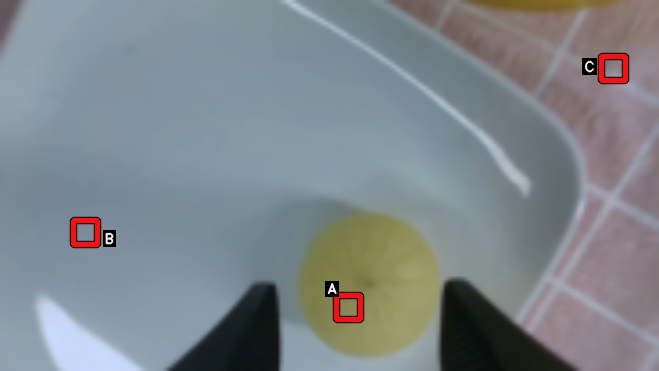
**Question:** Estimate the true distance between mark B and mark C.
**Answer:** roughly 9.9 inches

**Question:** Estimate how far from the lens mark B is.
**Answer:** roughly 9.5 inches

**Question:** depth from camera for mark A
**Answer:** roughly 7.4 inches

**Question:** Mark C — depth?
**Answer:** roughly 8.2 inches

